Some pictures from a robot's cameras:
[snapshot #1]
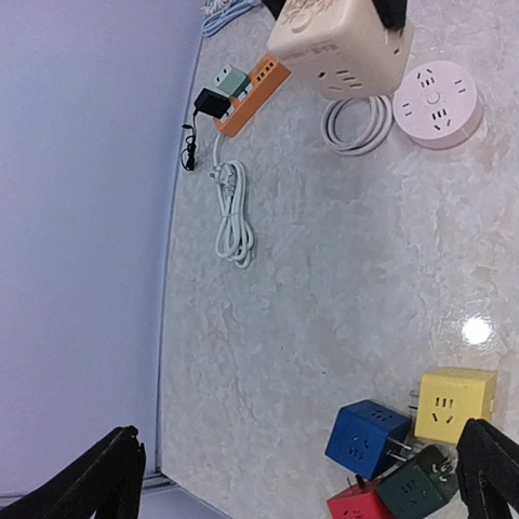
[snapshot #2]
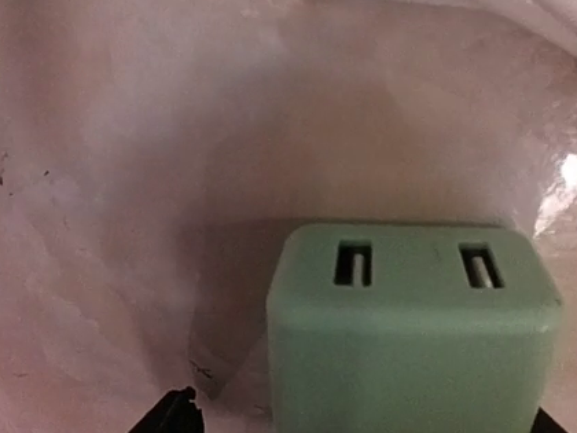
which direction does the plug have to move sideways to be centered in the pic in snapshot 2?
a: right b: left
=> b
